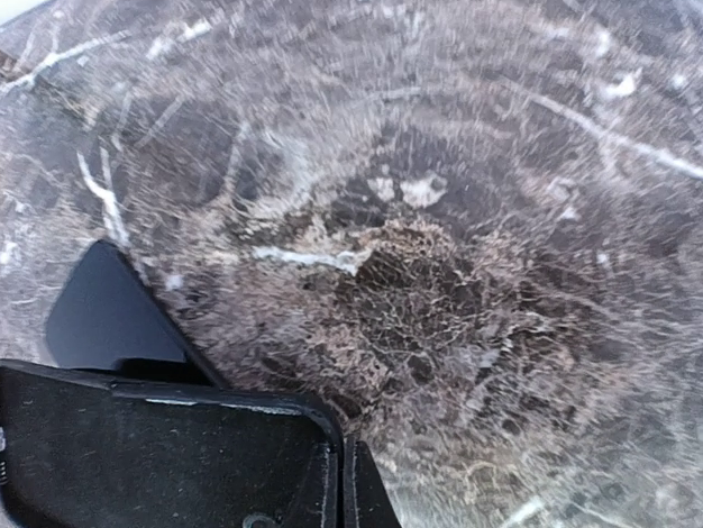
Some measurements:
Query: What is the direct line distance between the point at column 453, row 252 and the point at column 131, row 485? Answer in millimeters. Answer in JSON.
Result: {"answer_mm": 136}
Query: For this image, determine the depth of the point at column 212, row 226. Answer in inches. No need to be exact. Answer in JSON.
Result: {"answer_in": 6}
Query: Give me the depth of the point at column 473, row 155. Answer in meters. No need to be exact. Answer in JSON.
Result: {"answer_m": 0.14}
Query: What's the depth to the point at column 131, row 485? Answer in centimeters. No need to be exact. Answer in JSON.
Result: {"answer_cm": 10}
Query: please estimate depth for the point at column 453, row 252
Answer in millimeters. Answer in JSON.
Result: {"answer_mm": 134}
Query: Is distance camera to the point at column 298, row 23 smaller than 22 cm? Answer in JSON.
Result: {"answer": true}
